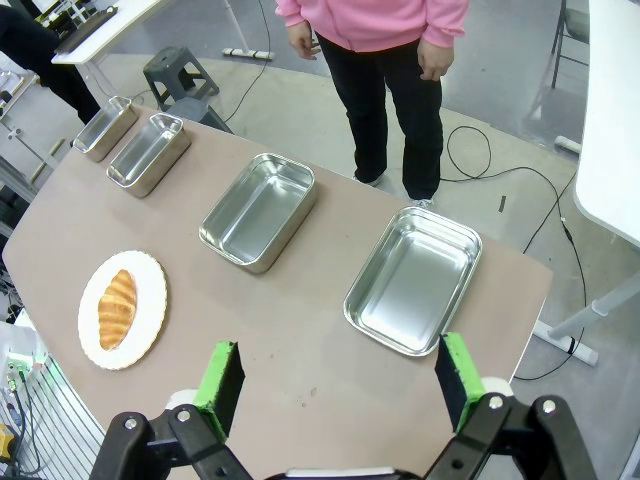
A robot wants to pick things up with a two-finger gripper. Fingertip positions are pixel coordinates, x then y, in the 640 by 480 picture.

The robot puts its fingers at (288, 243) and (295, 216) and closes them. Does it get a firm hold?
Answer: No

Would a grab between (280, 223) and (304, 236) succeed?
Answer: Yes

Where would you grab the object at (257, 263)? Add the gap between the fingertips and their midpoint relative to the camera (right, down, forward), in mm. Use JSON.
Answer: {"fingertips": [[214, 261], [226, 242]], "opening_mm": 37, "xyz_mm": [-160, 8, 562]}

